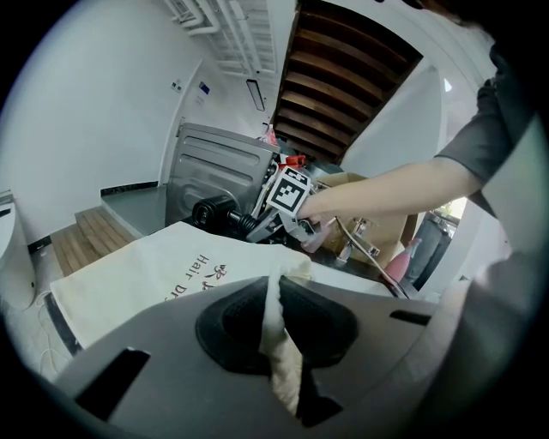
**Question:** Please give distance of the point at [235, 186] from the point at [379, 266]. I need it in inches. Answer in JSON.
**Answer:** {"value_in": 28.6}

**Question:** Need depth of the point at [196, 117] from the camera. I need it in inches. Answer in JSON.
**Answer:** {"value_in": 67.2}

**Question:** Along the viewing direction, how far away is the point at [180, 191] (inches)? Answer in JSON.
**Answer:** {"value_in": 23.2}

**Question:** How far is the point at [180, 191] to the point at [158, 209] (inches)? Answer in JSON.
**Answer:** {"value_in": 40.1}

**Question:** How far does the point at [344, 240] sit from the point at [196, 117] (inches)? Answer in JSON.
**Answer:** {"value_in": 105.6}

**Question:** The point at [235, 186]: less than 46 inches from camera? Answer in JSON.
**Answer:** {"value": true}

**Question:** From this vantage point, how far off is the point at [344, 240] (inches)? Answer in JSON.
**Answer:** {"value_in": 16.9}

